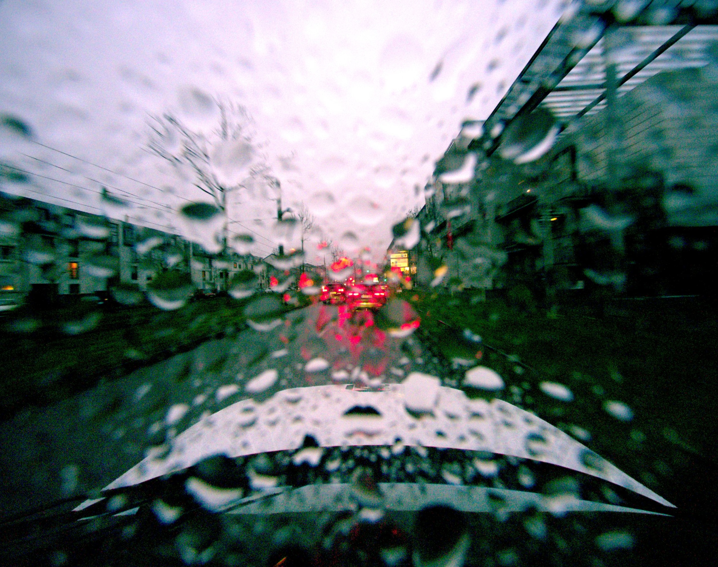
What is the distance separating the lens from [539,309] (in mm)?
11162

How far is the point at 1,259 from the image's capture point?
27840 millimetres

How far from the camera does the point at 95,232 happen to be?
38.1 metres

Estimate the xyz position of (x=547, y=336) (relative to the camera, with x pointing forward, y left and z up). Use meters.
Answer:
(6.03, -4.12, -1.21)

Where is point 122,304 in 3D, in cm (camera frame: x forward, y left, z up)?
(2914, 2622, -240)

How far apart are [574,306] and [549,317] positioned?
15.1 feet

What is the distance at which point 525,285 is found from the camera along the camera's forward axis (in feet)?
71.1

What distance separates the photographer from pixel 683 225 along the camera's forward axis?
55.0 ft

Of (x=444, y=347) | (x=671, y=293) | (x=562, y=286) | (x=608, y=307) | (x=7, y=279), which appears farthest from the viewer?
(x=7, y=279)

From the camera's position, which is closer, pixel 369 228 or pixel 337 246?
pixel 369 228

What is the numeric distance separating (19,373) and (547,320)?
1220 centimetres

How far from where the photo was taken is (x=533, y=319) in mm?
8625

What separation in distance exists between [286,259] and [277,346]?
453 inches

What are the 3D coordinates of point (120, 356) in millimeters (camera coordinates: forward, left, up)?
(5307, 4814, -1459)

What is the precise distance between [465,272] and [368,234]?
1790 centimetres

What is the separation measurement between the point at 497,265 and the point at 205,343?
31.7m

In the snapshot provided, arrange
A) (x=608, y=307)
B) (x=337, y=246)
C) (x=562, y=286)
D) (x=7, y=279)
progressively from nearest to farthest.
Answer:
(x=608, y=307) < (x=562, y=286) < (x=7, y=279) < (x=337, y=246)

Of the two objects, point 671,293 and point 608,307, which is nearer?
point 608,307

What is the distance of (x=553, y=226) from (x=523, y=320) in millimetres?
16522

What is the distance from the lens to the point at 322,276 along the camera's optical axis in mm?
20447

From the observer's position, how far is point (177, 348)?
6.32 metres

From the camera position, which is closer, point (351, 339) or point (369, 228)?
point (351, 339)

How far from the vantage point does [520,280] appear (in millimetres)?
22371
